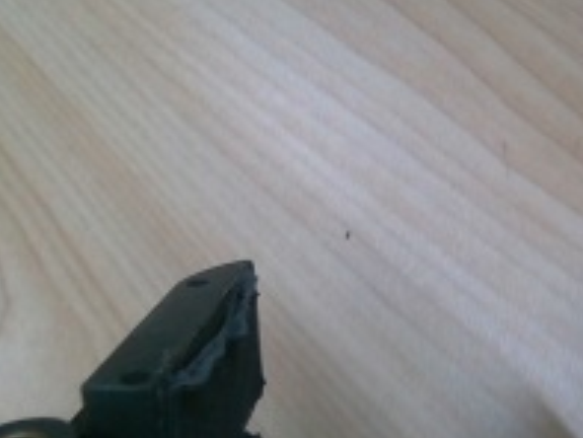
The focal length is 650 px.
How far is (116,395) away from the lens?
0.215 feet

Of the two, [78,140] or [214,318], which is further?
[78,140]

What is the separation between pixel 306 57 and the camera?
0.529 ft

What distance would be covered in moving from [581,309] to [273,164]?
73 mm

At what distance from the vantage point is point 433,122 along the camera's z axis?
0.150 metres

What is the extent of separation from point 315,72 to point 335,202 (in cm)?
3.7

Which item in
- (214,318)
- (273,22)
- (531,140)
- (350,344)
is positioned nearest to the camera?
(214,318)

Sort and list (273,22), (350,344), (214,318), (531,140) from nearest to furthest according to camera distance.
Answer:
(214,318), (350,344), (531,140), (273,22)

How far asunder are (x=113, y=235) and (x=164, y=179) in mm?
16

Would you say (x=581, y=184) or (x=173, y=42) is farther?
(x=173, y=42)

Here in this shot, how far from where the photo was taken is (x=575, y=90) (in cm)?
15.4

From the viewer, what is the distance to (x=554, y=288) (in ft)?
0.419

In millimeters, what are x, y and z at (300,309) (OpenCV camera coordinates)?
(2, 18, 128)

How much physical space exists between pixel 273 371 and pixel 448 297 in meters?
0.038

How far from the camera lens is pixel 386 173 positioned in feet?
0.471

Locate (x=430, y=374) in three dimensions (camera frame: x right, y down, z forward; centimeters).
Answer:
(2.7, 3.0, 12.0)

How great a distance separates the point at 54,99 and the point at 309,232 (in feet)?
0.216

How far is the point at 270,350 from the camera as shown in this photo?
125mm

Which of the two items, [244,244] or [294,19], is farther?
[294,19]

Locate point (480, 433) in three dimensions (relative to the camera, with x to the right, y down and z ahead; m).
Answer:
(0.035, 0.040, 0.114)

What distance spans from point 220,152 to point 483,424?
81 millimetres

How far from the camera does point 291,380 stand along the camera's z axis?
0.397ft

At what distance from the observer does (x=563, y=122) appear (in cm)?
14.9
